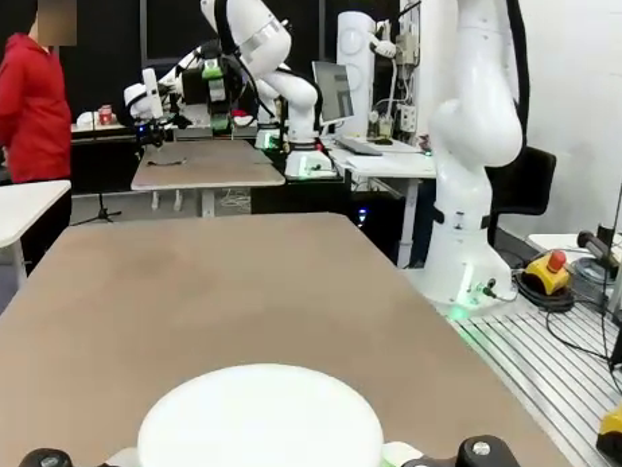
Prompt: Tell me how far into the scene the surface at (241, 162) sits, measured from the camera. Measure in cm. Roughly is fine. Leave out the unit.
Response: 231

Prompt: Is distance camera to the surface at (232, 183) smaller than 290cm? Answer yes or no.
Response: yes

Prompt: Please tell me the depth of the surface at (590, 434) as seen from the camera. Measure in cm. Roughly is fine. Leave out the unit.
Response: 58

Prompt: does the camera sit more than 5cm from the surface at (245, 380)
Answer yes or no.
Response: yes

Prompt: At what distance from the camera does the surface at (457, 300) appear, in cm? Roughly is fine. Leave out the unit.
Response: 93

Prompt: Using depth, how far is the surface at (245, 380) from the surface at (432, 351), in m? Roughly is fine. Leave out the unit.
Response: 0.46

